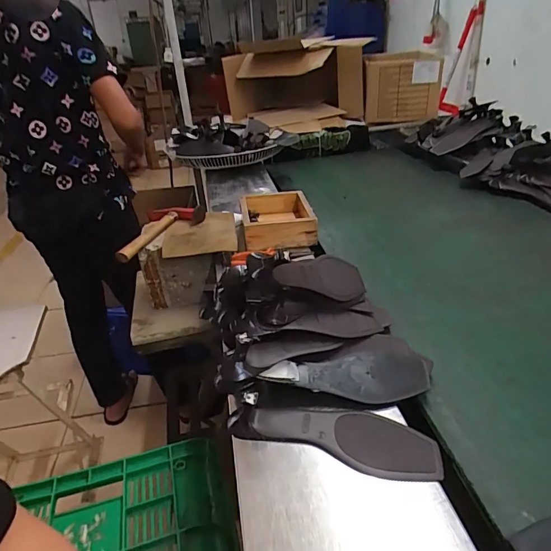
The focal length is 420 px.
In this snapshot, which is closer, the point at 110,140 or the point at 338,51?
the point at 110,140

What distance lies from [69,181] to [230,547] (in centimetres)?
96.2

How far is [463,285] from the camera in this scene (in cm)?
74.1

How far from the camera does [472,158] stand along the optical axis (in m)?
1.380

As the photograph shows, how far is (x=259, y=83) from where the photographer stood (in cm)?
212.1

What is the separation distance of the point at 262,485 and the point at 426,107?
1932mm

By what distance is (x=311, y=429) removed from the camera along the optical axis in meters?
0.473

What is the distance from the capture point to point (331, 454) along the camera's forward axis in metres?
0.450

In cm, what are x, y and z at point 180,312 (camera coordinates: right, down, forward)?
(-21.1, 8.2, 93.7)

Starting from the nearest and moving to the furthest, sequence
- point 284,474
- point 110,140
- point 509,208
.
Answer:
point 284,474
point 509,208
point 110,140

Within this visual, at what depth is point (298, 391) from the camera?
0.521 metres

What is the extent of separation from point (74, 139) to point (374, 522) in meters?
1.092

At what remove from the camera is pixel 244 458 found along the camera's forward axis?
1.516ft

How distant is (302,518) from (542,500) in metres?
0.238

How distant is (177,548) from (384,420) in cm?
36.3

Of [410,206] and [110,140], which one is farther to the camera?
[110,140]

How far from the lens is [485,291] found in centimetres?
72.5

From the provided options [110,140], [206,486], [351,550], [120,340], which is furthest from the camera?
[120,340]

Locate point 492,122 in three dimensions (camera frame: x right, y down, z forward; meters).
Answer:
(0.749, -0.529, 1.454)

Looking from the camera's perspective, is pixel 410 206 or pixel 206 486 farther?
pixel 410 206

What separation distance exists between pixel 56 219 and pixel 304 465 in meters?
1.016

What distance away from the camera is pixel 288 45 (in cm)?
204.4

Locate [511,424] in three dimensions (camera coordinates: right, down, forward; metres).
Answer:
(0.278, 0.176, 0.495)
